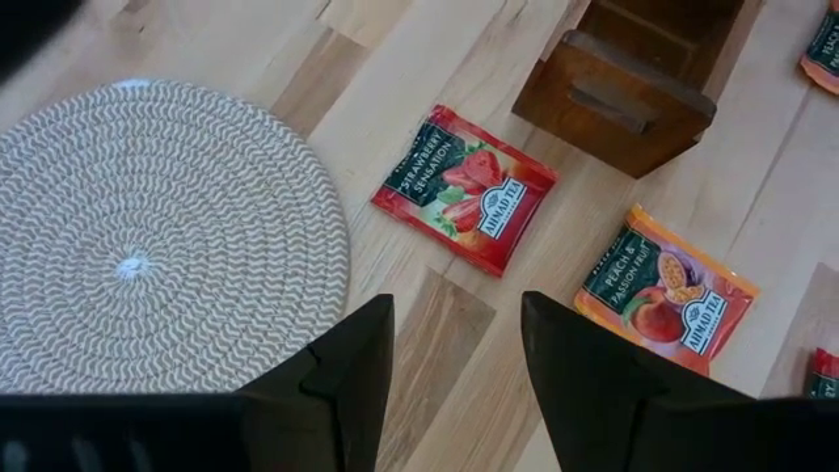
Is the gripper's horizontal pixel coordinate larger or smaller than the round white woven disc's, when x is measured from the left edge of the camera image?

larger

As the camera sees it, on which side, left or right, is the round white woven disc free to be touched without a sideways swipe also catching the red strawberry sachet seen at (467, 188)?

left

